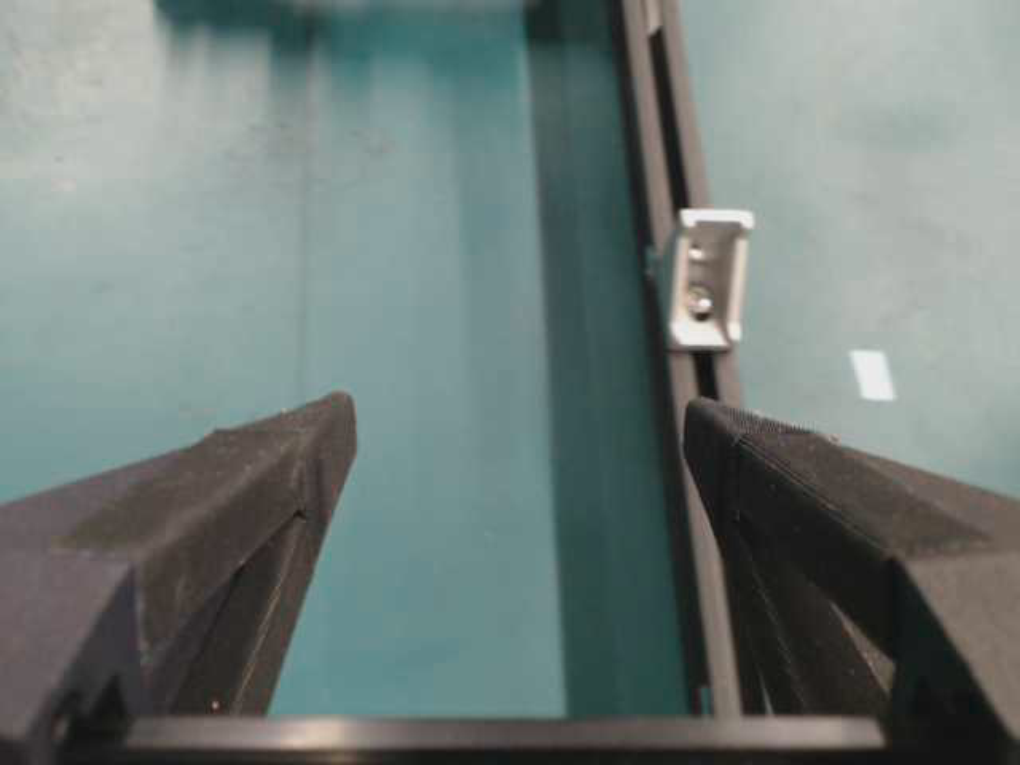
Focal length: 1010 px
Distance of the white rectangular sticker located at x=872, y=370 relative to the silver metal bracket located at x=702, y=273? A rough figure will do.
They're about 80 millimetres apart.
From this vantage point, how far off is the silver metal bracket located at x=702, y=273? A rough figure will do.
Close to 283 millimetres.
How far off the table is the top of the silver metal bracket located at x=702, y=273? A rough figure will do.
It reaches 63 millimetres.
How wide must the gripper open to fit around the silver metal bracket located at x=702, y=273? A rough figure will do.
It measures about 23 millimetres.
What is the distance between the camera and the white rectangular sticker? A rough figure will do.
324 millimetres.
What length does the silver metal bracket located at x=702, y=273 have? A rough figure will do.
close to 38 millimetres
